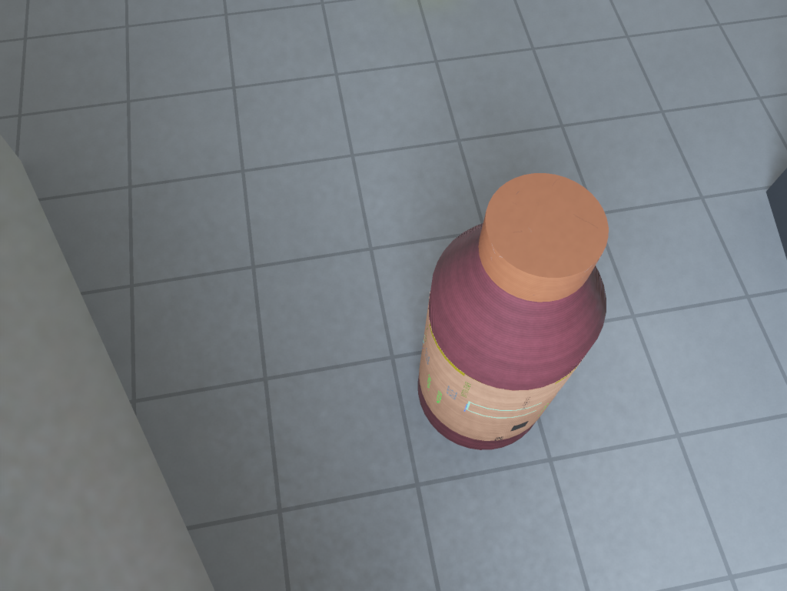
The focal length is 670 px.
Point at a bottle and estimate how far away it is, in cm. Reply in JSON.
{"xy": [513, 311], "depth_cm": 17.5}
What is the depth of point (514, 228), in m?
0.164
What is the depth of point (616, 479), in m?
0.261
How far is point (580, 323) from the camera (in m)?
0.182
